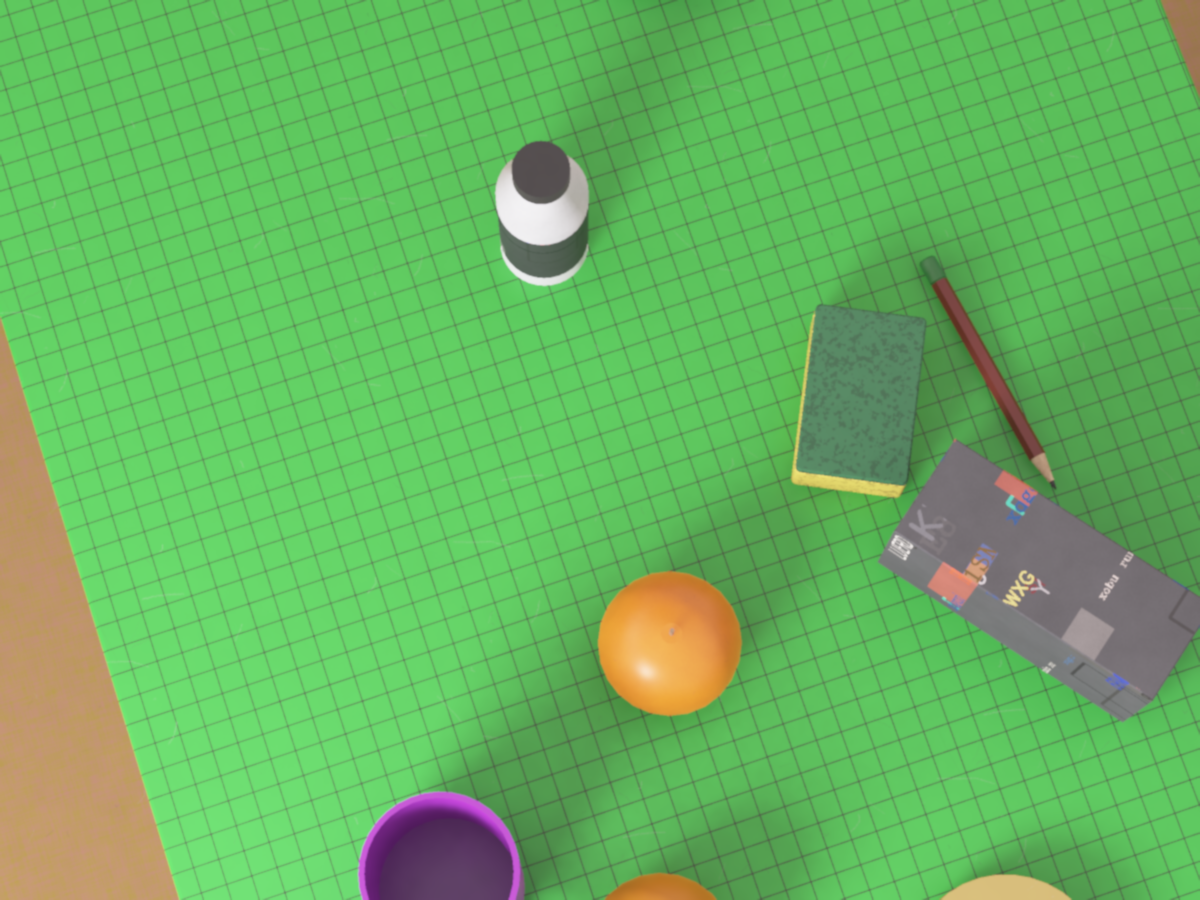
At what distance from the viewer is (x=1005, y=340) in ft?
5.49

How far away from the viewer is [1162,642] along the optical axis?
154.5cm

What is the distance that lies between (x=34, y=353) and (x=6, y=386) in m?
0.72

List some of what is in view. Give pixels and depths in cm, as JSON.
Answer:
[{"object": "box", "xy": [1043, 583], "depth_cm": 155.1}, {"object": "pencil", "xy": [986, 366], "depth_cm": 165.9}]

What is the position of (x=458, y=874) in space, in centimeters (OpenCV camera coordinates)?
(-7.4, 22.3, 160.6)

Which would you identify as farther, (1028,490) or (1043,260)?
(1043,260)

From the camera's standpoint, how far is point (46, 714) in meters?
2.32

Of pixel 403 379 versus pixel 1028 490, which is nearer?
pixel 1028 490

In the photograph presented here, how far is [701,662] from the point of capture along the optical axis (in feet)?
5.15

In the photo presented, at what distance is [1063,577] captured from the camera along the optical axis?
1.55 meters

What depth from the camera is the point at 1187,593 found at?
155.1 centimetres

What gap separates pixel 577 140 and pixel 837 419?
22.0cm

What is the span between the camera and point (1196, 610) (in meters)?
1.55

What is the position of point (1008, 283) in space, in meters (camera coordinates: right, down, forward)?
(0.224, -0.091, 1.679)

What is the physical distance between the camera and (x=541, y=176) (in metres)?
1.55

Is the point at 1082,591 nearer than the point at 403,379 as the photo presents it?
Yes

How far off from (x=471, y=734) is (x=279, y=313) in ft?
0.84

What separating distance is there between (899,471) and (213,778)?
0.40 meters
